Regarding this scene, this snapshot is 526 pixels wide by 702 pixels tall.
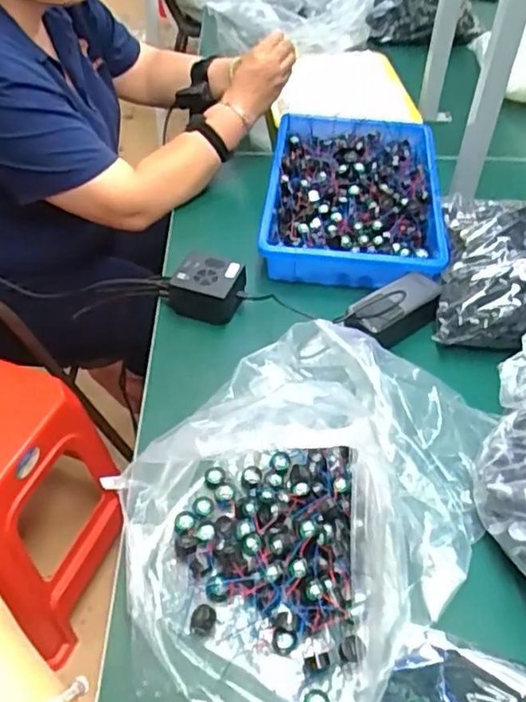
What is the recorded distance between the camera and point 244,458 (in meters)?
0.65

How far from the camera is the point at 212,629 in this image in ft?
1.74

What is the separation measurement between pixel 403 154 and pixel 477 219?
0.746 feet

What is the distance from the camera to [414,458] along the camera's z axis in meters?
0.64

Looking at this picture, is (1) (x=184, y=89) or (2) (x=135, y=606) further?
(1) (x=184, y=89)

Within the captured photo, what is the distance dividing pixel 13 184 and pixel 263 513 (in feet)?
2.14

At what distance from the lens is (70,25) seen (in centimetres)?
106.4

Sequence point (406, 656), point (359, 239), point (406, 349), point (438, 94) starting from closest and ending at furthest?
1. point (406, 656)
2. point (406, 349)
3. point (359, 239)
4. point (438, 94)

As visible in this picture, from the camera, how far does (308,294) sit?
0.86m

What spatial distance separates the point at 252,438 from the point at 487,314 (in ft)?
1.28

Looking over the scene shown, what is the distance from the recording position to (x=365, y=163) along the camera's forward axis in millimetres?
979

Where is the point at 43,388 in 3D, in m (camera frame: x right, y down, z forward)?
(-0.377, 0.065, 1.095)

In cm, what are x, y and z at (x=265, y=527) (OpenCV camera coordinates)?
(0.2, 16.5, 57.8)

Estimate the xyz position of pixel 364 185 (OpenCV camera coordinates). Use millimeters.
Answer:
(155, -251, 953)

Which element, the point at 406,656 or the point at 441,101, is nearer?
the point at 406,656

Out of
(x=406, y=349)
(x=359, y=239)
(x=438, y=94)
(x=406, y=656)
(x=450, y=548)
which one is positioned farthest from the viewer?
(x=438, y=94)

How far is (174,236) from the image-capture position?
3.239 feet

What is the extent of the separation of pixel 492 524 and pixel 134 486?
33.0cm

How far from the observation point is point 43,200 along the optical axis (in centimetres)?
97.0

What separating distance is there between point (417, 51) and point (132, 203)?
93.2cm

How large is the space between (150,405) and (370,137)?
1.886 feet

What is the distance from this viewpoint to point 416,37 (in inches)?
57.81

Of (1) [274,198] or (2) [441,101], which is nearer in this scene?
(1) [274,198]
